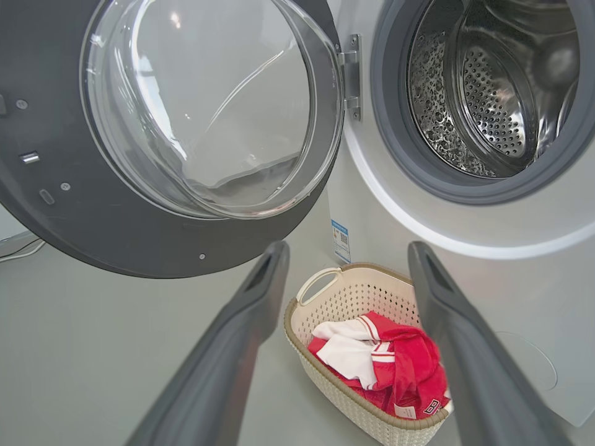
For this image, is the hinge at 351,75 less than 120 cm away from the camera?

Yes.

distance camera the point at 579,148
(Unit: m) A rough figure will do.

Approximately 0.29 m.

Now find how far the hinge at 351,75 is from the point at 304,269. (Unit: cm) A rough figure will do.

Approximately 51 cm.

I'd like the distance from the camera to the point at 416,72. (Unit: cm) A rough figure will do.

Approximately 45 cm.

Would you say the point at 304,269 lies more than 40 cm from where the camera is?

Yes.

